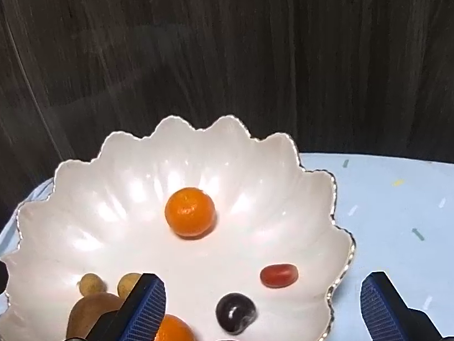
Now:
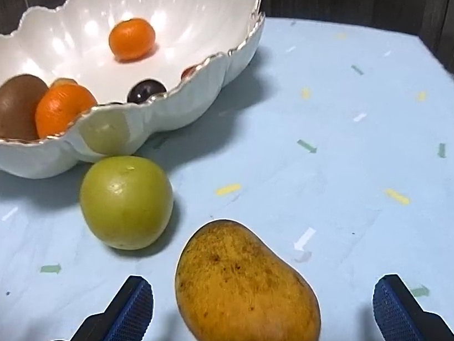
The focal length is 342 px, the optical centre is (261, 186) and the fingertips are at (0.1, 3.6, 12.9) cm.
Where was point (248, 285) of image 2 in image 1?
out of view
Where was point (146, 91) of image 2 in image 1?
[236, 311]
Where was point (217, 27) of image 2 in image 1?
[281, 201]
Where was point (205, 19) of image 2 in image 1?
[266, 188]
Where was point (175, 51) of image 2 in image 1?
[236, 223]
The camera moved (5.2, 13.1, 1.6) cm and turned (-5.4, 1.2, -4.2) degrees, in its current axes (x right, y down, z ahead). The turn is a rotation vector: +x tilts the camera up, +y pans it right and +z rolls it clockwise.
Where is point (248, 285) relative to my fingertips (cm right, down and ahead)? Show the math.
In image 1: out of view, so can't triangulate
Depth ≈ 12.0 cm
Right of the camera = (x - centre x) × depth / focal length = (248 - 261) × 12.0 / 342 = -0.5 cm
Down from the camera = (y - centre y) × depth / focal length = (285 - 186) × 12.0 / 342 = 3.5 cm
Offset = (right, down, depth) - fingertips = (-0.5, 3.5, 12.0) - (0.1, 3.6, 12.9) = (-0.6, -0.1, -0.9) cm
Would the fingertips close on that exact spot? yes
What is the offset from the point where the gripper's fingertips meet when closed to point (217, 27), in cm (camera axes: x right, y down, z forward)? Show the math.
In image 1: (281, 201)
Lens distortion: too large to triangulate
Depth ≈ 27.9 cm
Right of the camera ≈ -4.0 cm
Down from the camera ≈ -14.1 cm
Offset = (right, down, depth) - fingertips = (-4.0, -14.1, 27.9) - (0.1, 3.6, 12.9) = (-4.1, -17.7, 15.0) cm
Would the fingertips close on that exact spot? no
